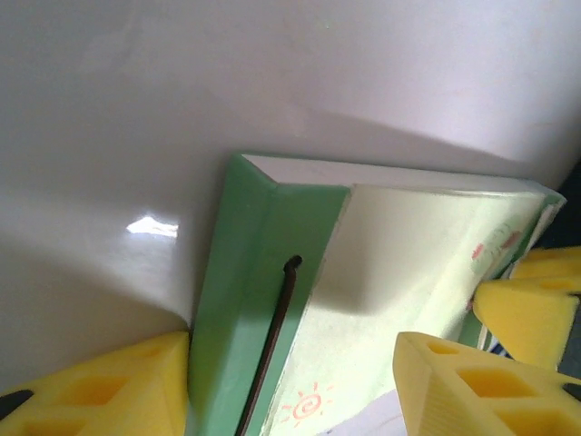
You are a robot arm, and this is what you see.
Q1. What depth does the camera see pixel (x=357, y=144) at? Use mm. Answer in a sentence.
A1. The camera is separated from pixel (x=357, y=144) by 87mm.

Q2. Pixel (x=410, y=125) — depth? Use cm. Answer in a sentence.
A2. Pixel (x=410, y=125) has a depth from the camera of 9.4cm.

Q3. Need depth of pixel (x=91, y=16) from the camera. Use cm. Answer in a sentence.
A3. Pixel (x=91, y=16) sits 4.8cm from the camera.

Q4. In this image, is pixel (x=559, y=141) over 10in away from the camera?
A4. Nope.

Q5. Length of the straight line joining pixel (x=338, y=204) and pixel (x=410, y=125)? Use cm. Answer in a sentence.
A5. distance from pixel (x=338, y=204) to pixel (x=410, y=125) is roughly 3.8cm

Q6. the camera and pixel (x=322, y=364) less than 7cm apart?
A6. Nope.

